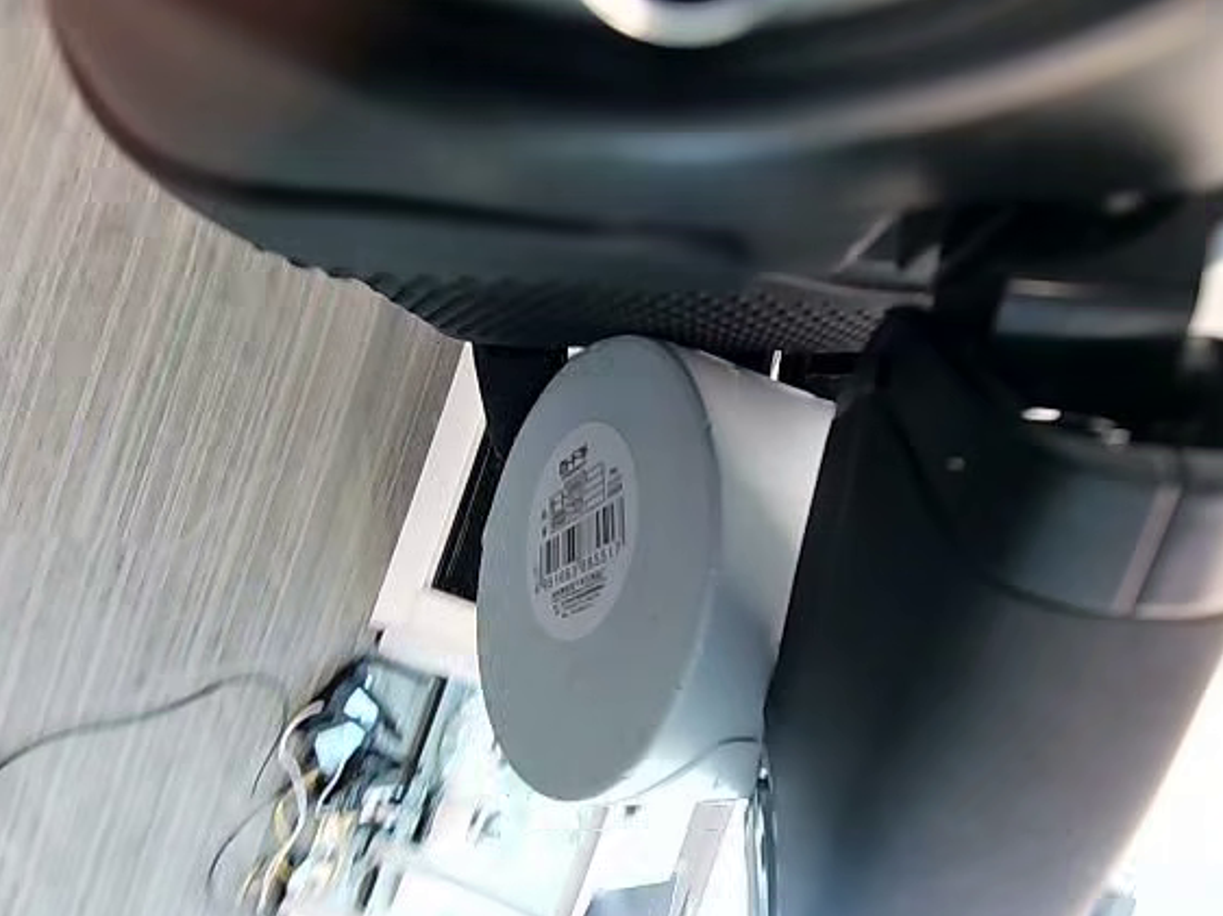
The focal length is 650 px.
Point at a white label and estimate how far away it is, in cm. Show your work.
Position in the image: (584, 521)
Edges: (583, 425), (583, 634)
Apparent size = 634 − 425 = 209 px
Real size ≈ 3.2 cm
Depth = focal length × real size / apparent size = 650 × 3.2 / 209 = 10.0 cm
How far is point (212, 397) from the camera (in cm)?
89.8
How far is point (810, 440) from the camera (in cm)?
8.5
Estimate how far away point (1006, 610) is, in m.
0.05
